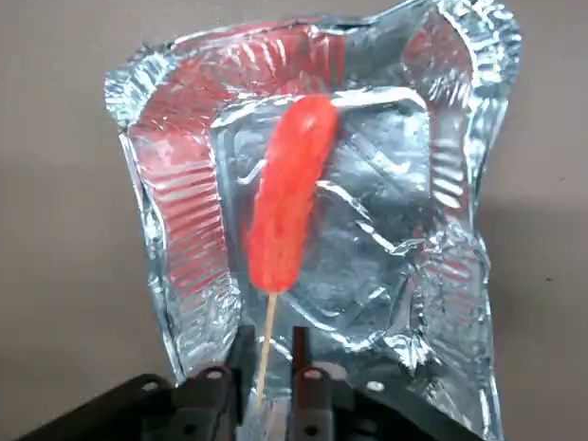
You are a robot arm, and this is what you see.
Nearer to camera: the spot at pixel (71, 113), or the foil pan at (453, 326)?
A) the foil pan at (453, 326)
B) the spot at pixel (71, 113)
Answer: A
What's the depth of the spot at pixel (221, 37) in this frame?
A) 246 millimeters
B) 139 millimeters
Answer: B
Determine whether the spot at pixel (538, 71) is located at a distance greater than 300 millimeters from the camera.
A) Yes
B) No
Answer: B
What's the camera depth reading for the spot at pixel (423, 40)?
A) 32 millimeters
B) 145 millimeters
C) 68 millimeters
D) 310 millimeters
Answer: B
